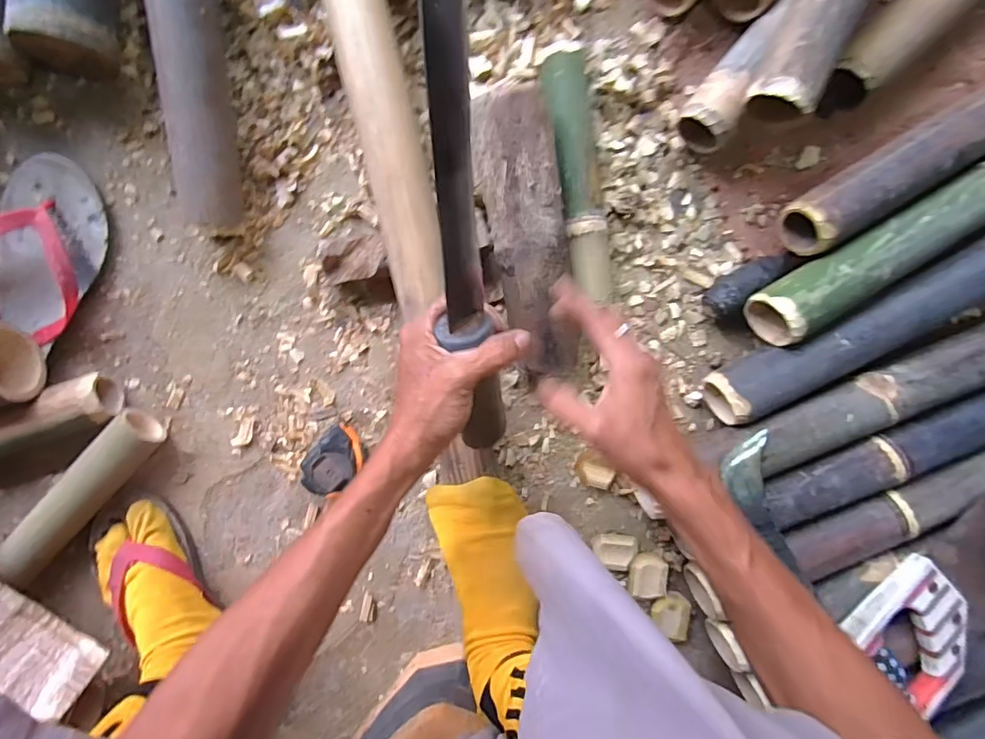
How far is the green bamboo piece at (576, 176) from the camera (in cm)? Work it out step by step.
Endpoints: (560, 49), (599, 302)
Real size: about 25.5 cm
Size in the image = sqrt((599 - 560)^2 + (302 - 49)^2) = 256 px
Focal length: about 500 px
Distance from the camera = focal length * real size / size in the image = 500 * 25.5 / 256 = 49.8 cm
